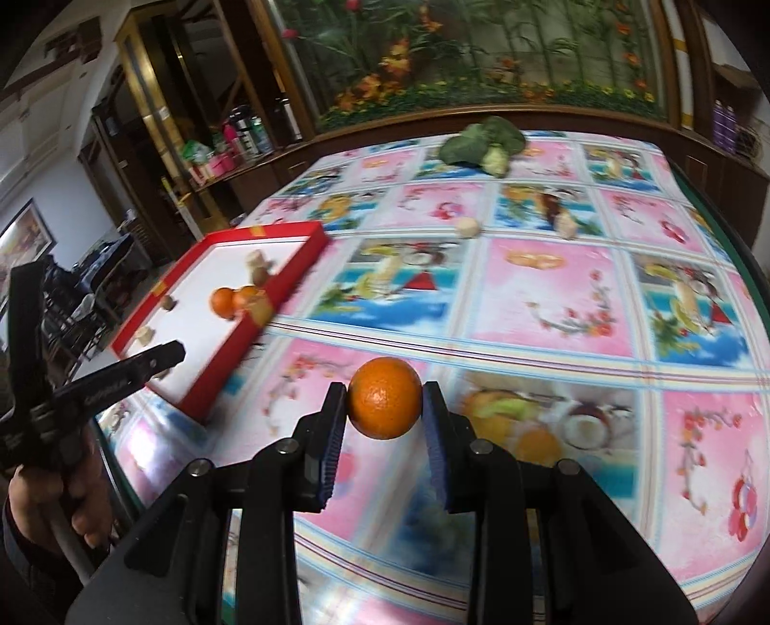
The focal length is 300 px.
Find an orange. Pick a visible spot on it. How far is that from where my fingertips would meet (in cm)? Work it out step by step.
Where the fingertips would meet: pixel (383, 399), depth ≈ 12.9 cm
Orange: pixel (385, 405), depth ≈ 10.6 cm
Forward = object depth - fingertip depth = 10.6 - 12.9 = -2.3 cm
Right of the fingertips ≈ 0.0 cm
Down from the fingertips ≈ -0.4 cm
Straight-line distance = sqrt(forward^2 + right^2 + down^2) = sqrt((-2.3)^2 + 0.0^2 + (-0.4)^2) = 2.3 cm
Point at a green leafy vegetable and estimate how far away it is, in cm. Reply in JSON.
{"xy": [483, 142], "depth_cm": 34.9}
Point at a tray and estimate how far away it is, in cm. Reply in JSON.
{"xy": [231, 346], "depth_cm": 23.3}
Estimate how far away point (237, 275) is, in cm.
35.2
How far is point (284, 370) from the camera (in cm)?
22.5
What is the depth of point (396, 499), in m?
0.14
